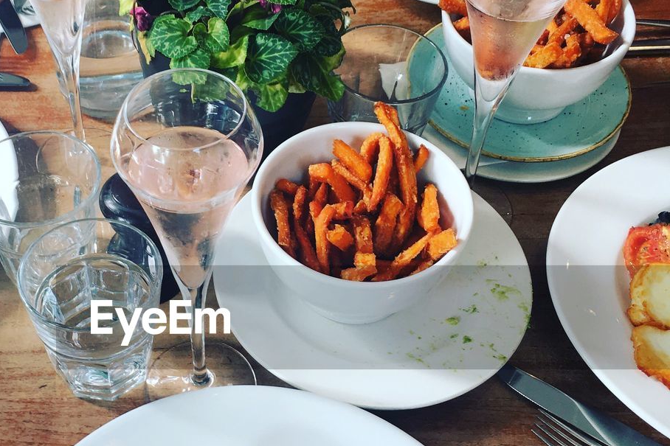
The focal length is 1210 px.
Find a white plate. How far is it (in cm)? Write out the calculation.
Location: (392, 343)
Endpoints: (231, 323), (525, 323)
Size in pixels = 525 - 231 = 294 px
Actual size ≈ 18.2 cm
Distance from the camera = focal length · actual size / size in pixels = 1210 · 18.2 / 294 = 74.9 cm
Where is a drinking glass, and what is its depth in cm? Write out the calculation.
Location: (187, 199)
Endpoints: (181, 71), (198, 388)
Size in pixels = √((198 - 181)² + (388 - 71)²) = 317 px
Actual size ≈ 17.5 cm
Distance from the camera = focal length · actual size / size in pixels = 1210 · 17.5 / 317 = 66.8 cm
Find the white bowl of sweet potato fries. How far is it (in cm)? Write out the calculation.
Location: (360, 217)
Endpoints: (252, 209), (471, 225)
Size in pixels = √((471 - 252)² + (225 - 209)²) = 220 px
Actual size ≈ 13.3 cm
Distance from the camera = focal length · actual size / size in pixels = 1210 · 13.3 / 220 = 73.2 cm
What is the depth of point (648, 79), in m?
0.888
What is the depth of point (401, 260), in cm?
71.4
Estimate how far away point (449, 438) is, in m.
0.717
